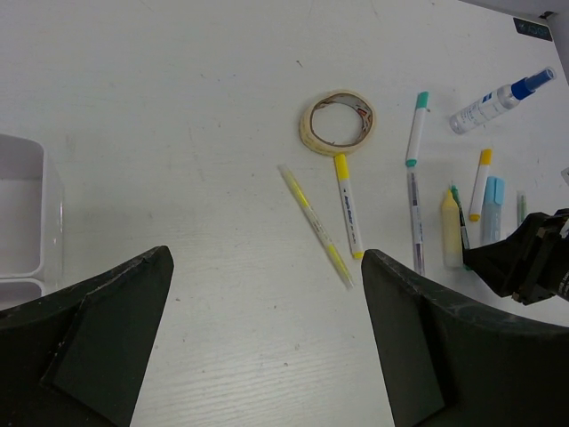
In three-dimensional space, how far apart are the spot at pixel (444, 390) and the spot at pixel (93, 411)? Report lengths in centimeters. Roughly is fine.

9 centimeters

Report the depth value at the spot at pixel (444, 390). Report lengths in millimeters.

76 millimeters

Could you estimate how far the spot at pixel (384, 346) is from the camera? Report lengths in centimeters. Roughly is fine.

12 centimeters

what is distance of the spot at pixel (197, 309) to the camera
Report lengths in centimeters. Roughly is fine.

32 centimeters

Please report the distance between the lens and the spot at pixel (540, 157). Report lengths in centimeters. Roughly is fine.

57 centimeters

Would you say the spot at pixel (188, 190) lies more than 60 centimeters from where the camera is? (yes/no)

no

